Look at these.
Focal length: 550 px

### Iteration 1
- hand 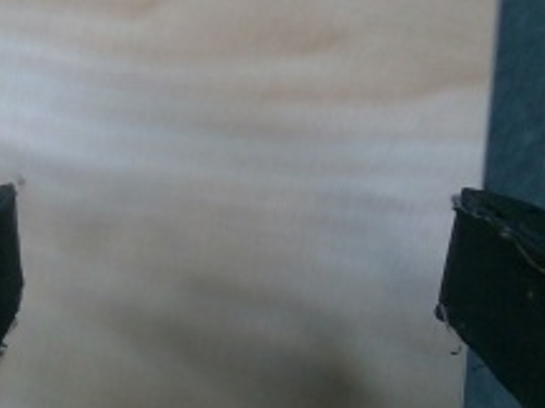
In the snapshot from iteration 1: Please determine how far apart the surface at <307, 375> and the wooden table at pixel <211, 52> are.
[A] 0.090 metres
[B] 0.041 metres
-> [A]

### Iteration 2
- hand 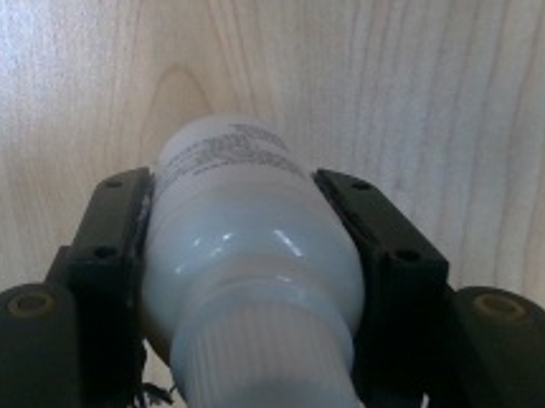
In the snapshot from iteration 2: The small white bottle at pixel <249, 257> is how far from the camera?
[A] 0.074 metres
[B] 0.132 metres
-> [A]
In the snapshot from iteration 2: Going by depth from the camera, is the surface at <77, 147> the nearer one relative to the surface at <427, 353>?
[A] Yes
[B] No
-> [B]
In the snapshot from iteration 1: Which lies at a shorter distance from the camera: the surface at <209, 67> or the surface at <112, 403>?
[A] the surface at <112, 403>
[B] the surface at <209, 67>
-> [A]
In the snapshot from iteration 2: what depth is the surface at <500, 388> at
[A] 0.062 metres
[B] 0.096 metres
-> [A]
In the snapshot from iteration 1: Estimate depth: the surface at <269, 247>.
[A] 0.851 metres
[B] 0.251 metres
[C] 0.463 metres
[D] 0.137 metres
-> [D]
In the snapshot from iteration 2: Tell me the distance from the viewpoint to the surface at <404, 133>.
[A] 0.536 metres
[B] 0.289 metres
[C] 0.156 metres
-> [C]
